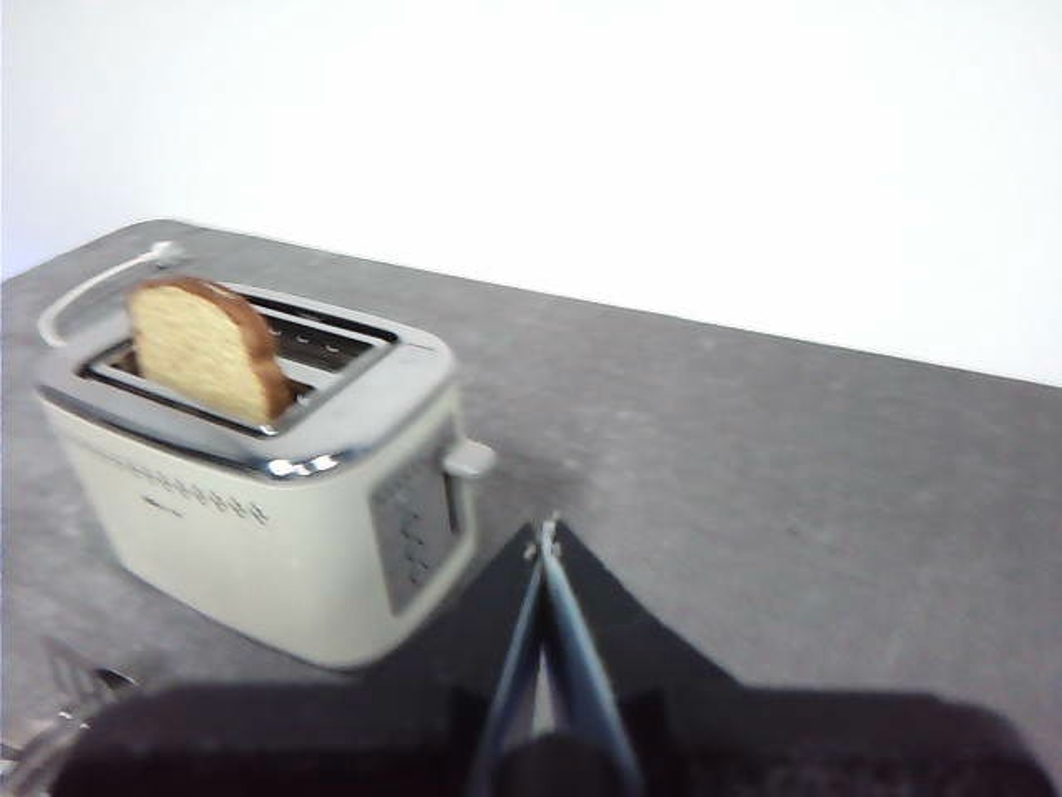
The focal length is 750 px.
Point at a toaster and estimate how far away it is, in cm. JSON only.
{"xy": [316, 530], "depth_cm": 39.0}
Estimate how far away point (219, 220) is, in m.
1.07
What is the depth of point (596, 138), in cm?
77.0
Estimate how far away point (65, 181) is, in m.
1.16
